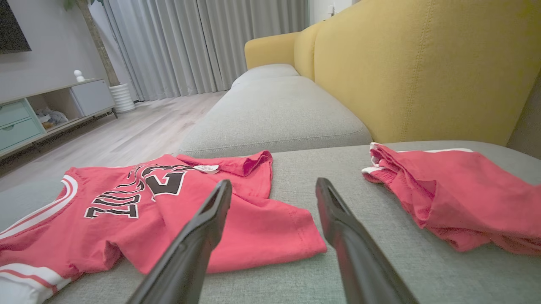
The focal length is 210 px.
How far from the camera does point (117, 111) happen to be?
9.241 ft

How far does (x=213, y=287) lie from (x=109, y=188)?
26.5 centimetres

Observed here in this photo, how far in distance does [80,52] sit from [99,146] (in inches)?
67.75

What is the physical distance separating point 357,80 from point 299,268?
67.3cm

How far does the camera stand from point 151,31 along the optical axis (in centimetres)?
307.9

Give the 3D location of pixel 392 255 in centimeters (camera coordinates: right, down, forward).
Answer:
(10.2, 7.2, 17.2)

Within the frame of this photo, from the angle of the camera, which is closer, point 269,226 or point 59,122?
point 269,226

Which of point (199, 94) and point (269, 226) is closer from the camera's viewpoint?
point (269, 226)

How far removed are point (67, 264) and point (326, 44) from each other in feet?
4.065

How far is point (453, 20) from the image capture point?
1.198 feet

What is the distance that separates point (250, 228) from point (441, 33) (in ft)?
1.641

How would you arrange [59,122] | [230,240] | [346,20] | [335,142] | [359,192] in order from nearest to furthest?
[230,240] < [359,192] < [335,142] < [346,20] < [59,122]

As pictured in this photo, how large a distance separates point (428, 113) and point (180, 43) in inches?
145.81

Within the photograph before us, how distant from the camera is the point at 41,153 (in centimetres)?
180.1

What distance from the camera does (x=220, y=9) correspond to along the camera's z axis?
2.978 metres

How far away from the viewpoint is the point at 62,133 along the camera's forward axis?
2289 millimetres

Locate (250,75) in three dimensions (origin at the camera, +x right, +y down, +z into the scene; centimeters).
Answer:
(-18.5, -84.9, 189.1)

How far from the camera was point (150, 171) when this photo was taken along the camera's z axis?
11.26 inches

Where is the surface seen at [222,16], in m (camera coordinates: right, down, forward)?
(-0.710, -2.244, 3.018)

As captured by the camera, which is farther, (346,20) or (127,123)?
(127,123)

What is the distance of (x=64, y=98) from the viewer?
204.3 cm

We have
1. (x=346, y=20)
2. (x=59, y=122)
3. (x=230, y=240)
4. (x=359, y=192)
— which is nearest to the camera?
(x=230, y=240)

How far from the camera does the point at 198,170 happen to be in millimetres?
304
